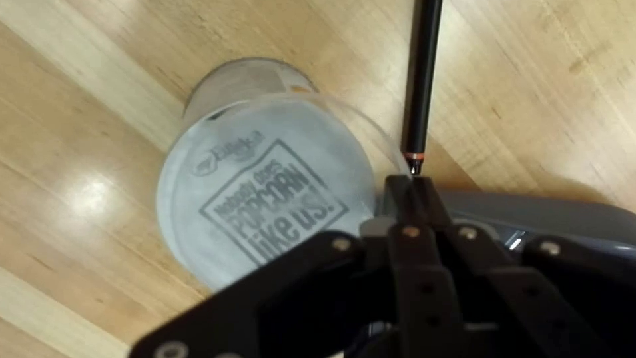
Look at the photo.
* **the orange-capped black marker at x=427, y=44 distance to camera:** 9.4 inches.
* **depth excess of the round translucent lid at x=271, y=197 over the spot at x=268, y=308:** 2.8 inches.
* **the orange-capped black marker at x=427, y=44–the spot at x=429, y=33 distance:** 0.2 inches.
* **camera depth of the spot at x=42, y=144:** 9.5 inches.
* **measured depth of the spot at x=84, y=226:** 10.3 inches.
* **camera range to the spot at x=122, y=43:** 9.0 inches.
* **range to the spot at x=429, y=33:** 9.3 inches.
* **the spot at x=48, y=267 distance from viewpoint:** 10.5 inches.
